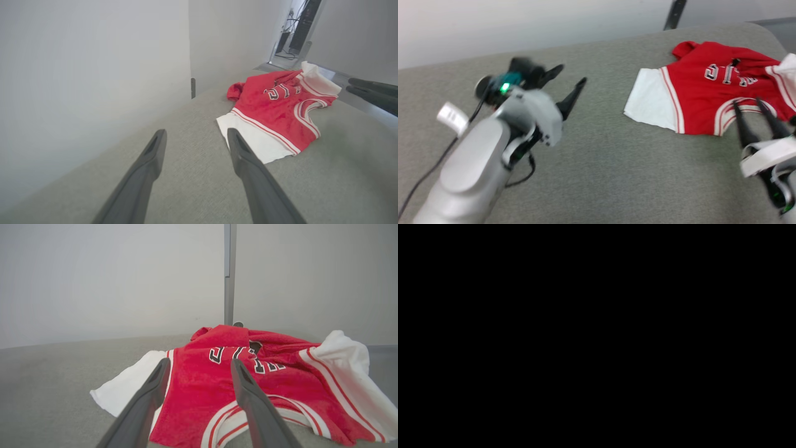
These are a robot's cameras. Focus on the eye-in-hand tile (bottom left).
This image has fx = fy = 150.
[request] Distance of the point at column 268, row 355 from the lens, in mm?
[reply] ~255 mm.
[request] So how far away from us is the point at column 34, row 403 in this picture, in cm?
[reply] ~25.7 cm.
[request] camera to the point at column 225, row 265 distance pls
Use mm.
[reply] ~516 mm.
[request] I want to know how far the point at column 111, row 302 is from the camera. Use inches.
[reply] ~22.4 in.
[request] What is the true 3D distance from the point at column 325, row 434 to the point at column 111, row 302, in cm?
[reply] ~67.5 cm.
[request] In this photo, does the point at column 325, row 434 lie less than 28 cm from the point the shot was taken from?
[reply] Yes.
